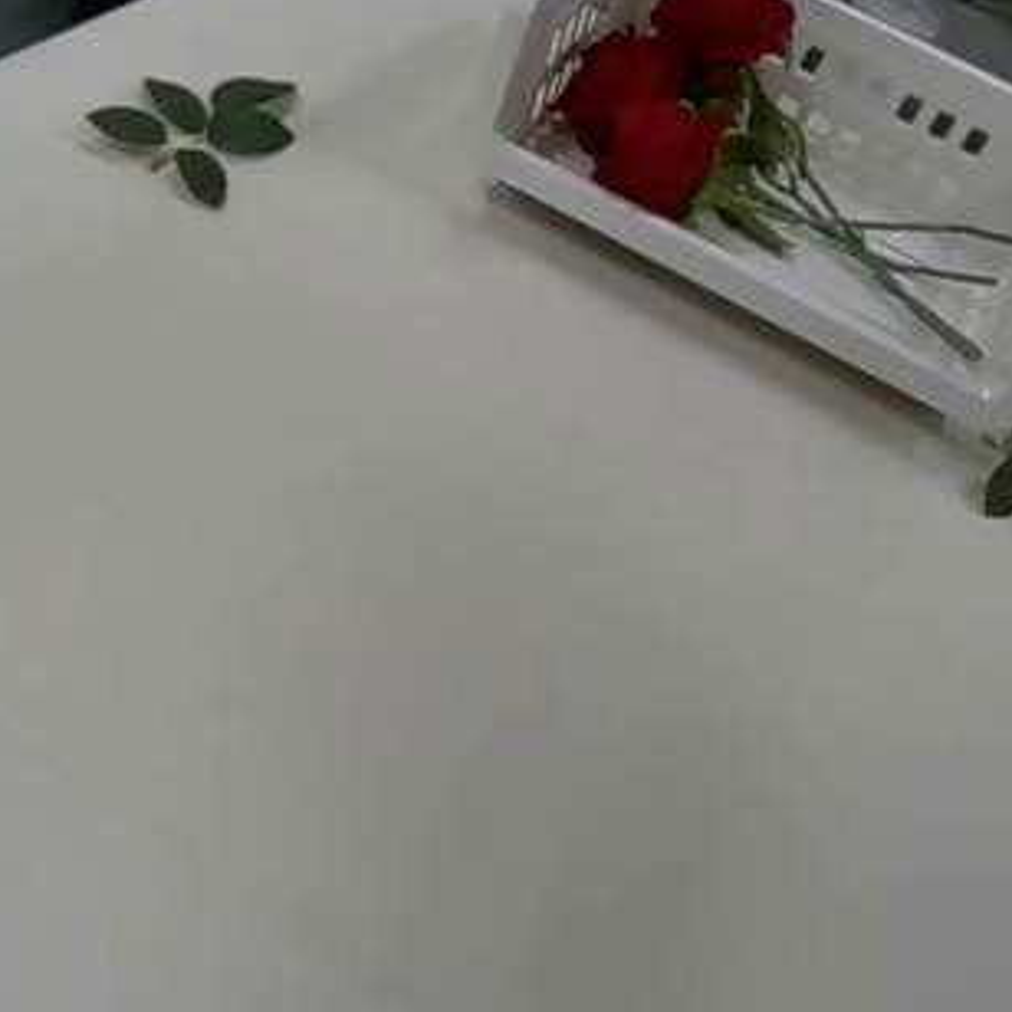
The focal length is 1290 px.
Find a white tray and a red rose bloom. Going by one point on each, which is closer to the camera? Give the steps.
White tray: pixel (882, 123), depth ≈ 89.9 cm
Red rose bloom: pixel (662, 159), depth ≈ 78.0 cm
Depths: 78.0 < 89.9
Answer: red rose bloom
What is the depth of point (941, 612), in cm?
63.0
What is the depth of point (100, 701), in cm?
46.3
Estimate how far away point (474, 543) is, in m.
0.573
